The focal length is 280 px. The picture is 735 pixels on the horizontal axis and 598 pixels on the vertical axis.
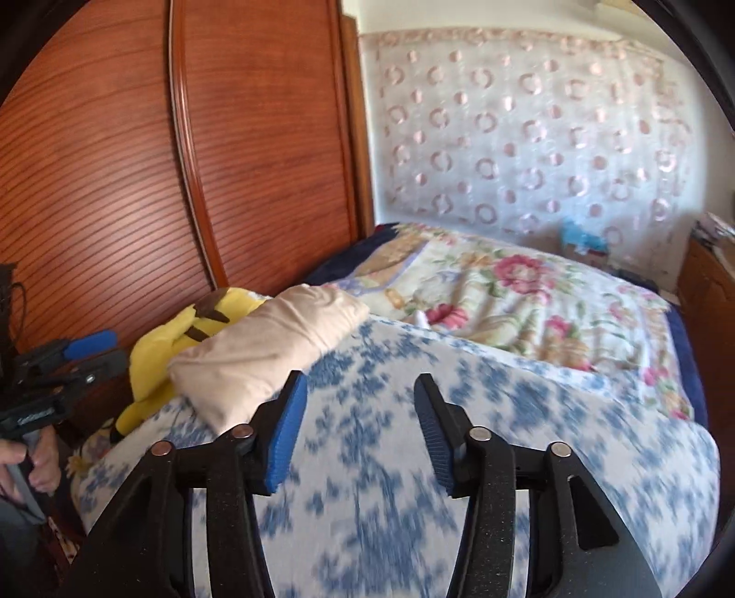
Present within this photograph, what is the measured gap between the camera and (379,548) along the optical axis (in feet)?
0.493

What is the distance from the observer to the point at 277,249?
36.98 inches

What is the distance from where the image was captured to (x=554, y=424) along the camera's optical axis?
0.210 metres

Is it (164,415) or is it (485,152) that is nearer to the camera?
(164,415)

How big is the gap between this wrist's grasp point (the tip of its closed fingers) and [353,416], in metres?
0.149

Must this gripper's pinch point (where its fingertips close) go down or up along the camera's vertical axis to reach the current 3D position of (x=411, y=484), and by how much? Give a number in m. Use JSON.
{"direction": "down", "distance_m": 0.108}

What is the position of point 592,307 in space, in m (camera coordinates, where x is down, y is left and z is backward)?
(0.009, -0.808, -0.735)

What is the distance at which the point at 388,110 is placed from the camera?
5.540ft

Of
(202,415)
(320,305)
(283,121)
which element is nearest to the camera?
(202,415)

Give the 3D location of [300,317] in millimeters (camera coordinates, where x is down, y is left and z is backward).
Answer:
(14, 67, -318)

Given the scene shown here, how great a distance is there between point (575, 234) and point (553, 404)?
1629mm

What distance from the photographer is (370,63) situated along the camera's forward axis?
1.525 meters

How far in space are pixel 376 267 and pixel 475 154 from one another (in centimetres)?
125.0

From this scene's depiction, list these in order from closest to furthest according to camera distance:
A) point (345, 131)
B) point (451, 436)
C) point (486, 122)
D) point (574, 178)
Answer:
1. point (451, 436)
2. point (345, 131)
3. point (574, 178)
4. point (486, 122)

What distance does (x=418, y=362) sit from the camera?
310 millimetres

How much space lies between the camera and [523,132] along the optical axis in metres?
1.279

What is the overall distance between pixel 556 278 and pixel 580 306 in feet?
0.583

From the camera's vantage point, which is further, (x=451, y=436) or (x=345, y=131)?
(x=345, y=131)

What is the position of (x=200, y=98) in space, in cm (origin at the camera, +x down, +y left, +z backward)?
(-56.0, 43.2, -52.4)

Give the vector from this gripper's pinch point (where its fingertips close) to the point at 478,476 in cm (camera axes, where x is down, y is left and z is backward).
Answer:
(0.9, -3.1, 6.8)

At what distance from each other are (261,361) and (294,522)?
162mm

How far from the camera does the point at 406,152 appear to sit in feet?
5.944

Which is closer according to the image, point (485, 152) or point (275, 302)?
point (275, 302)

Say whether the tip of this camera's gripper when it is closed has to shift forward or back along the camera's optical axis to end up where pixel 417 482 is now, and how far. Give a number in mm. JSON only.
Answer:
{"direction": "forward", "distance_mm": 65}

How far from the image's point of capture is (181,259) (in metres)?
0.683

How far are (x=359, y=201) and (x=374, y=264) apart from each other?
405 millimetres

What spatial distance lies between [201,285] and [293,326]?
610 millimetres
